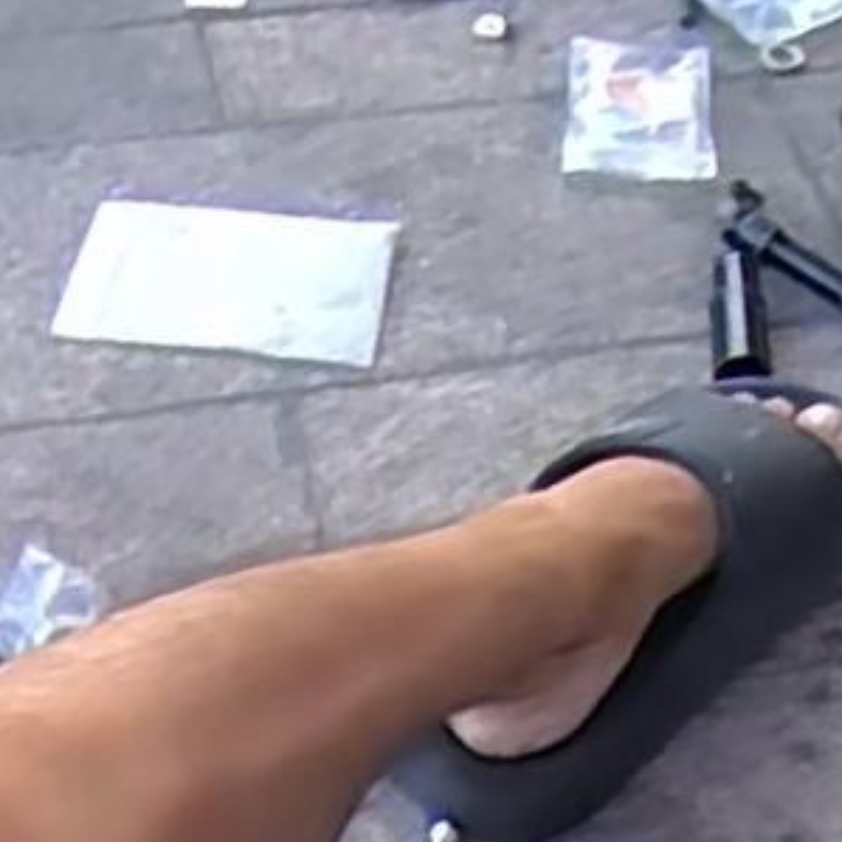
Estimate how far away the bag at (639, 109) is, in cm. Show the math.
Edge pixels: (566, 109), (711, 109)
Actual size ~ 7.9 cm
Size in the image = 711 - 566 = 145 px
Focal length ~ 1820 px
Depth = focal length * actual size / size in the image = 1820 * 7.9 / 145 = 99.2 cm
